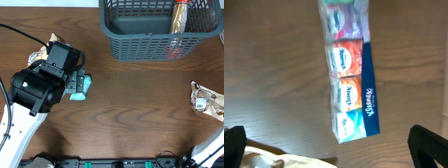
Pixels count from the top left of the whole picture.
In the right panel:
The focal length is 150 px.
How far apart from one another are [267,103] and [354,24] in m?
0.20

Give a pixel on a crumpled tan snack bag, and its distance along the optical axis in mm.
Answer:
(283,160), 280 mm

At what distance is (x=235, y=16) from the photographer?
0.24m

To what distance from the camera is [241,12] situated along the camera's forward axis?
23.7 cm

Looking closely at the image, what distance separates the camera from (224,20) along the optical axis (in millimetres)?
232

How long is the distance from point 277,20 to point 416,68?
11.60 inches

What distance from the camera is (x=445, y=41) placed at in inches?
13.51

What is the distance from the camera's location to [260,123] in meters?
0.26

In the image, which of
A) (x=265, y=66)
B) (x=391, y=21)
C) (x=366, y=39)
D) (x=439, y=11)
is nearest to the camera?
(x=366, y=39)

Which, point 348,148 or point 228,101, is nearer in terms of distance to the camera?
point 228,101

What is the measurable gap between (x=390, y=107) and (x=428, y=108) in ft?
0.32

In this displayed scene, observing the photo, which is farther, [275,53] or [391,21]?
[391,21]

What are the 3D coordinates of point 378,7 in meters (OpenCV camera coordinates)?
(0.081, -0.148, 0.295)

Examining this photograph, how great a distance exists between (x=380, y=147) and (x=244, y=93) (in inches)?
11.52

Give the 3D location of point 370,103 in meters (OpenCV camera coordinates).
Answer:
(0.055, 0.032, 0.245)

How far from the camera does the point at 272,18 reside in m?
0.25

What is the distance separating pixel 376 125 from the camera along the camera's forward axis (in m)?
0.25

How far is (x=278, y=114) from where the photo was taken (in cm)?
27.0
